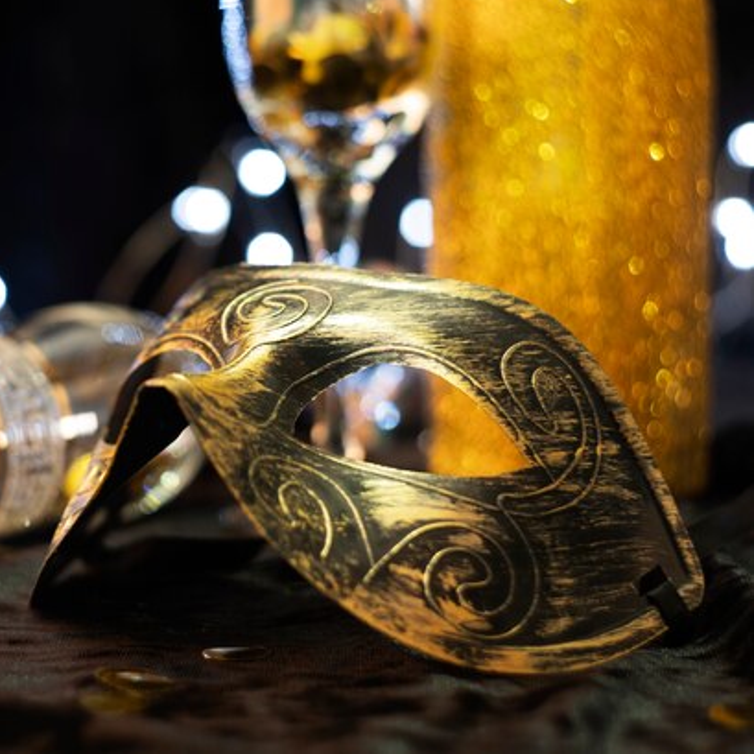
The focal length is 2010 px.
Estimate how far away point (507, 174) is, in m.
0.508
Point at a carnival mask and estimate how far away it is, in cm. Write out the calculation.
Location: (404, 526)
Opposite edges: (139, 360), (697, 581)
Apparent size = √((697 - 139)² + (581 - 360)²) = 600 px
Actual size ≈ 11.6 cm
Depth = focal length × actual size / apparent size = 2010 × 11.6 / 600 = 38.9 cm
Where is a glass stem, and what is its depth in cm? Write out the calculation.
Location: (341, 249)
Opposite edges: (330, 176), (338, 452)
Apparent size = √((338 - 330)² + (452 - 176)²) = 276 px
Actual size ≈ 7.4 cm
Depth = focal length × actual size / apparent size = 2010 × 7.4 / 276 = 53.9 cm
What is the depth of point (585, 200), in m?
0.499
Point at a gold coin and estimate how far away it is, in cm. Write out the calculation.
Location: (135, 681)
Opposite edges: (94, 675), (177, 684)
Apparent size = √((177 - 94)² + (684 - 675)²) = 83 px
Actual size ≈ 1.6 cm
Depth = focal length × actual size / apparent size = 2010 × 1.6 / 83 = 38.7 cm
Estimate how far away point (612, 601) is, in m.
0.385
